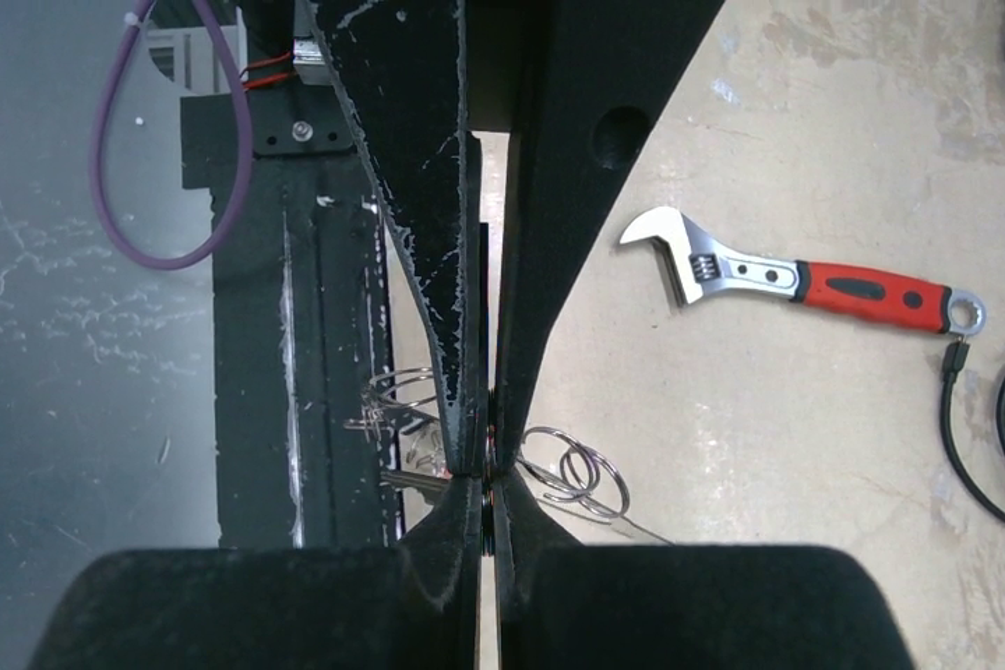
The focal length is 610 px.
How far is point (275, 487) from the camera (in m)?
0.376
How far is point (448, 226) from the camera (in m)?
0.095
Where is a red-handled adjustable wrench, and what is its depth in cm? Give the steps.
Location: (891, 299)
Endpoints: (620, 239), (961, 336)
Apparent size = sqrt((961 - 620)^2 + (336 - 239)^2) = 355 px
Physical size ≈ 24.4 cm
Depth = focal length * physical size / apparent size = 610 * 24.4 / 355 = 41.9 cm
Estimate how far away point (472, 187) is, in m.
0.091
